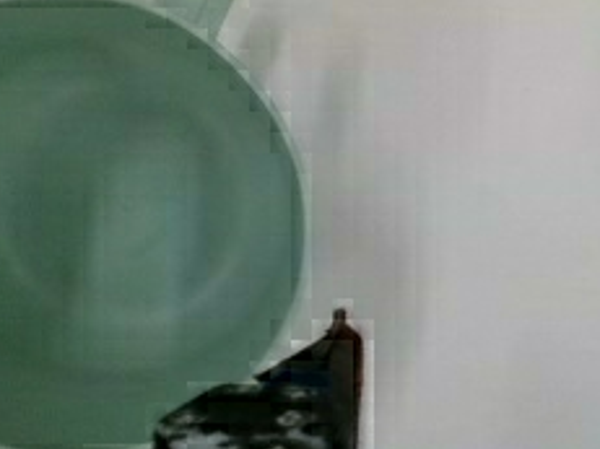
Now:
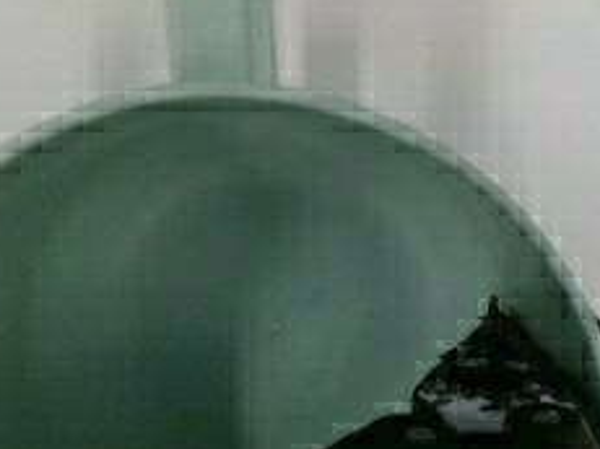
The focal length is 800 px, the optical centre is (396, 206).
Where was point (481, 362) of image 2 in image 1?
on the gripper
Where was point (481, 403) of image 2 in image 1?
on the gripper
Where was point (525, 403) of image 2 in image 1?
on the gripper
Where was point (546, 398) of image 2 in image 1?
on the gripper
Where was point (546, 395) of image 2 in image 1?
on the gripper
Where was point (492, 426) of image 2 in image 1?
on the gripper
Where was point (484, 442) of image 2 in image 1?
on the gripper
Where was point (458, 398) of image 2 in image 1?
on the gripper
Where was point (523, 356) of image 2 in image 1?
on the gripper
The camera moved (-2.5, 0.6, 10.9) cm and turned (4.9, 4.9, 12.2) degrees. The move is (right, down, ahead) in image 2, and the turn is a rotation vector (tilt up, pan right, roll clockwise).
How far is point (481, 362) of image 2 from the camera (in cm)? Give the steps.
In image 1: it moves with the camera, so can't triangulate
Depth: about 13.8 cm
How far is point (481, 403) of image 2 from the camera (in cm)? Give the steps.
In image 1: it moves with the camera, so can't triangulate
Depth: about 11.9 cm
